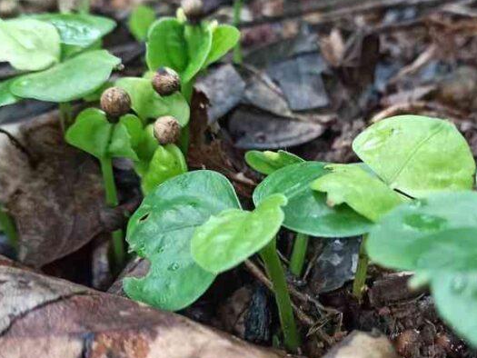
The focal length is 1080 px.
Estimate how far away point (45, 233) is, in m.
0.24
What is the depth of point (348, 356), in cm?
17.5
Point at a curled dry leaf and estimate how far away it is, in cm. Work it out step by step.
Position in the image: (49, 192)
Opposite edges: (25, 124), (70, 252)
Apparent span = √((70 − 25)² + (252 − 124)²) = 136 px
Real span ≈ 3.1 cm
Depth = focal length × real span / apparent span = 1080 × 3.1 / 136 = 24.6 cm
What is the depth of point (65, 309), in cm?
19.5
